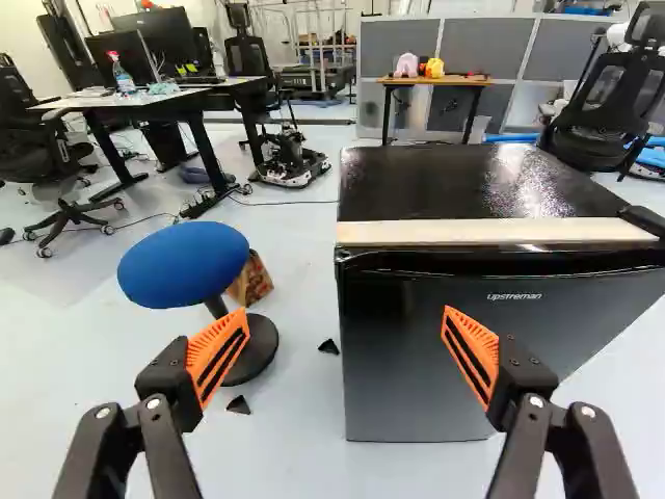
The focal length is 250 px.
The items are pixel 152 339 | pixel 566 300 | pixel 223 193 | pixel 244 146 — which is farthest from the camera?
pixel 244 146

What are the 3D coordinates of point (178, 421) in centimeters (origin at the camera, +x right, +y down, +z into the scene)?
(-7.3, 7.2, 10.8)

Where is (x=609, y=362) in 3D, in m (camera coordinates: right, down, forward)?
(1.056, 0.407, 0.949)

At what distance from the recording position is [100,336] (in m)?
1.117

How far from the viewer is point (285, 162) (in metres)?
2.161

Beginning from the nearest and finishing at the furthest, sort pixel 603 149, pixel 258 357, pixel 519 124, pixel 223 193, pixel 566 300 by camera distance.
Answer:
pixel 566 300, pixel 258 357, pixel 603 149, pixel 223 193, pixel 519 124

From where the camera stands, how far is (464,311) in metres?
0.345

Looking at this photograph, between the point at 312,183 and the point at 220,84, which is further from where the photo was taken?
the point at 312,183

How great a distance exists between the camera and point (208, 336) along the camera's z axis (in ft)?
0.462

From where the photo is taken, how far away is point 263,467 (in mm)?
749

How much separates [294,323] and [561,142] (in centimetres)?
192.1

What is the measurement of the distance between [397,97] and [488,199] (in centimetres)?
296.5

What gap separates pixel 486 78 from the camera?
2.285m

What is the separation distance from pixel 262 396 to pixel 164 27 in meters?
2.470

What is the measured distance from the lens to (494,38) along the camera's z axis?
7.228 ft

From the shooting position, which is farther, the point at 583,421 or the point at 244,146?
the point at 244,146

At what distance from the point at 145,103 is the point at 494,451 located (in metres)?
2.130

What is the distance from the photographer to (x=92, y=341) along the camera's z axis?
1.098m

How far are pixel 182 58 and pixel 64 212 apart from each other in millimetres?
1392

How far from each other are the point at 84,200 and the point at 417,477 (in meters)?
3.166

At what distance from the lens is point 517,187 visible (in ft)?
1.362

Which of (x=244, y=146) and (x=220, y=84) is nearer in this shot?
(x=220, y=84)

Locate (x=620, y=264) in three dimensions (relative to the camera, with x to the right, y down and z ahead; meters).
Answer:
(0.342, 0.006, 0.296)
